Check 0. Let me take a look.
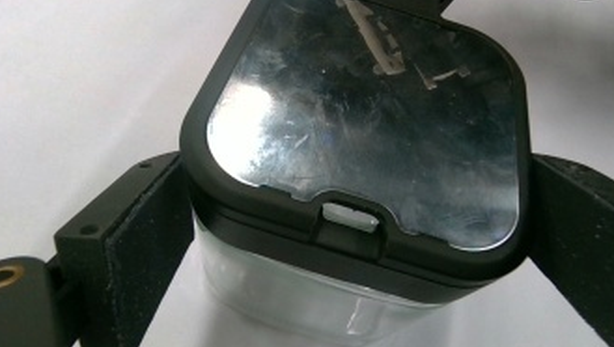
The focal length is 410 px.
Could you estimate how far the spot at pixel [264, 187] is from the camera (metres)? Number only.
0.082
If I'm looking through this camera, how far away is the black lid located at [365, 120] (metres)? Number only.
0.095
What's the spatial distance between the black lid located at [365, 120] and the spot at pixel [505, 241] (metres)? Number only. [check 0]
0.040
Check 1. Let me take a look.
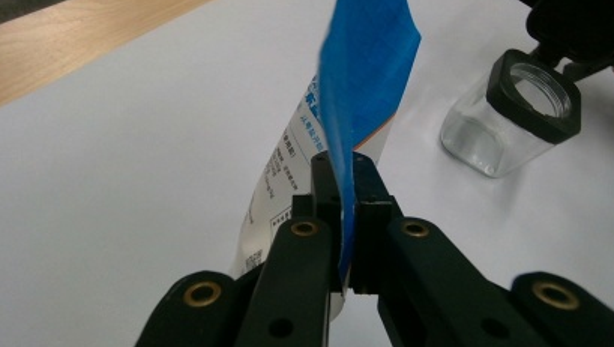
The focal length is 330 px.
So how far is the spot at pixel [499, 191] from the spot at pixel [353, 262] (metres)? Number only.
0.281
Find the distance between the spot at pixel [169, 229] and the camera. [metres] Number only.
0.214
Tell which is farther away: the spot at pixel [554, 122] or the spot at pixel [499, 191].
spot at pixel [499, 191]
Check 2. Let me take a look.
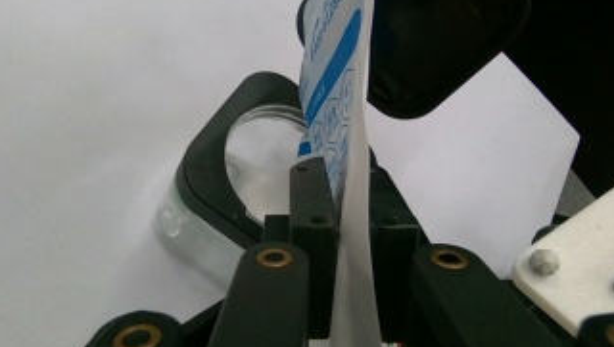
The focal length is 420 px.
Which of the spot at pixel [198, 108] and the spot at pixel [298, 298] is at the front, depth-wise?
spot at pixel [298, 298]
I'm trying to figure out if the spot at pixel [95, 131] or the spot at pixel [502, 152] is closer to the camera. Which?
spot at pixel [95, 131]
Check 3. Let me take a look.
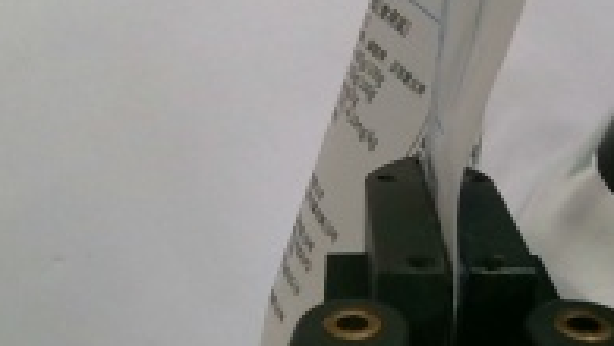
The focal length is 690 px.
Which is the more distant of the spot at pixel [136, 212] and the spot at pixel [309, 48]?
spot at pixel [309, 48]
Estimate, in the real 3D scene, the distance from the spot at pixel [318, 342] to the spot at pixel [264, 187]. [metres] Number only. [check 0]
0.086
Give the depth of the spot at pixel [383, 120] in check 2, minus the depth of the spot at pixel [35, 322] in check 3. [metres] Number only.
0.103
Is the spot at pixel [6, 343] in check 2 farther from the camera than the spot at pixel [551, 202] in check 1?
no
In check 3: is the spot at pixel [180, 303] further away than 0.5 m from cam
no
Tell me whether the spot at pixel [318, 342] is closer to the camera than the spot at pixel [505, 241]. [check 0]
no
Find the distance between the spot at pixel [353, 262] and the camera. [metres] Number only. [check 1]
0.084
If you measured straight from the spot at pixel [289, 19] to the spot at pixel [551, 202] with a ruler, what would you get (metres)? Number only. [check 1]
0.325
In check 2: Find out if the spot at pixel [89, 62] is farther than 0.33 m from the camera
no
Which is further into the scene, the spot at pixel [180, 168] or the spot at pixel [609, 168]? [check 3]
spot at pixel [180, 168]
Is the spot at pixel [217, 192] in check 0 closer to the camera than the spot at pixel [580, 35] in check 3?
yes
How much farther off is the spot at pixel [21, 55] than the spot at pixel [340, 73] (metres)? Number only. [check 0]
0.090
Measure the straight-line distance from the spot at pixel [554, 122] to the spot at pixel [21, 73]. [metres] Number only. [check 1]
0.425
